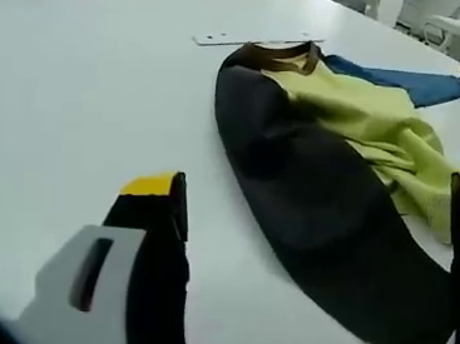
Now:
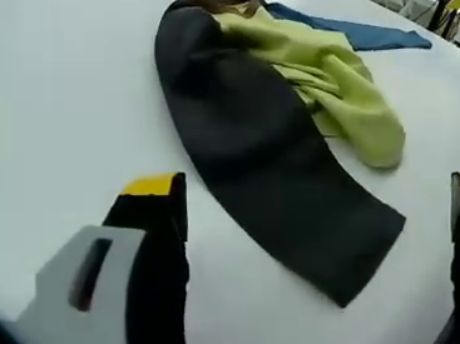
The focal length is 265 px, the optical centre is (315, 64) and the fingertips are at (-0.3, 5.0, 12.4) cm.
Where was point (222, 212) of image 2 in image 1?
[309, 301]
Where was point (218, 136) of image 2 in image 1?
[296, 220]
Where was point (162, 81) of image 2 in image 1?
[228, 154]
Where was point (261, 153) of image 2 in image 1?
[346, 243]
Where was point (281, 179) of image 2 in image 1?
[366, 267]
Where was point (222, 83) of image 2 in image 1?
[299, 165]
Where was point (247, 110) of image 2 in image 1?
[329, 198]
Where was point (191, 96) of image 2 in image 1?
[265, 177]
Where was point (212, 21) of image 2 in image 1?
[278, 89]
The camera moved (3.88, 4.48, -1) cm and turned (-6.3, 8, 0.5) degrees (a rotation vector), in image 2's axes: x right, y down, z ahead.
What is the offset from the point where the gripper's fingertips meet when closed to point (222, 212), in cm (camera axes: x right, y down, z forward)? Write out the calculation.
In image 1: (309, 301)
Lens distortion: too large to triangulate
Depth ≈ 13.9 cm
Right of the camera ≈ -5.8 cm
Down from the camera ≈ 9.2 cm
Offset = (right, down, depth) - fingertips = (-5.8, 9.2, 13.9) - (-0.3, 5.0, 12.4) = (-5.5, 4.2, 1.5) cm
Between the fingers? no
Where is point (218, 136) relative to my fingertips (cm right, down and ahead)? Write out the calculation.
In image 1: (296, 220)
Lens distortion: too large to triangulate
Depth ≈ 17.5 cm
Right of the camera ≈ -6.9 cm
Down from the camera ≈ 5.2 cm
Offset = (right, down, depth) - fingertips = (-6.9, 5.2, 17.5) - (-0.3, 5.0, 12.4) = (-6.6, 0.2, 5.1) cm
Between the fingers? no
